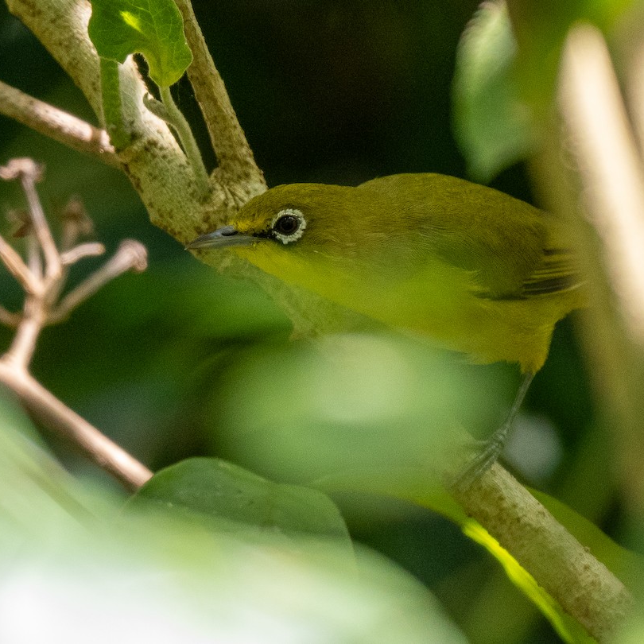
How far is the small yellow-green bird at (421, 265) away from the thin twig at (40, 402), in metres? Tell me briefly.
Roughly 0.092 m in a straight line.

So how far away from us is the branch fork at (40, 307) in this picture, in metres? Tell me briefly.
Somewhere near 0.311 m.

